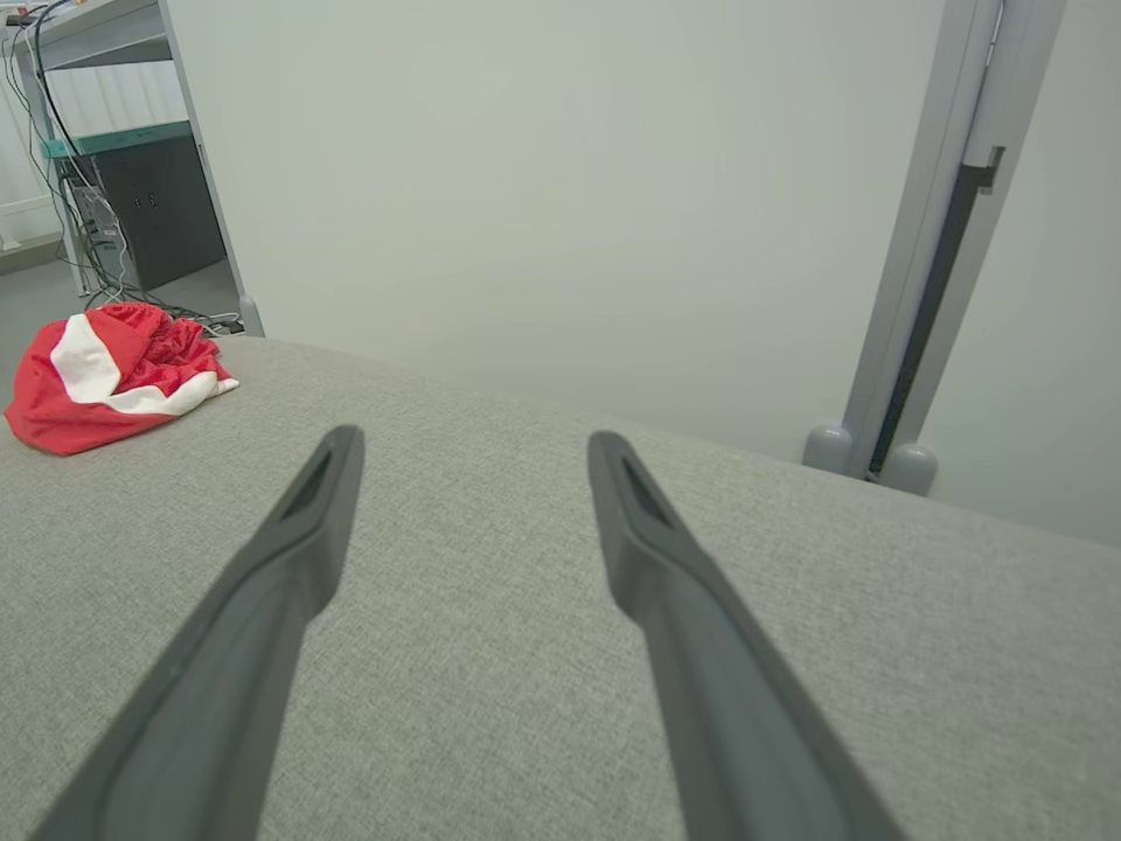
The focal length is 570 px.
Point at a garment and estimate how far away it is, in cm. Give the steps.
Pixel: (119, 369)
Endpoints: (5, 412), (203, 337)
Size in the image = √((203 - 5)² + (412 - 337)²) = 212 px
Actual size ≈ 16.6 cm
Distance from the camera = focal length × actual size / size in the image = 570 × 16.6 / 212 = 44.6 cm
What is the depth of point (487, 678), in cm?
20.8
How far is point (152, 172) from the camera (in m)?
1.852
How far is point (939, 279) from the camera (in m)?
0.461
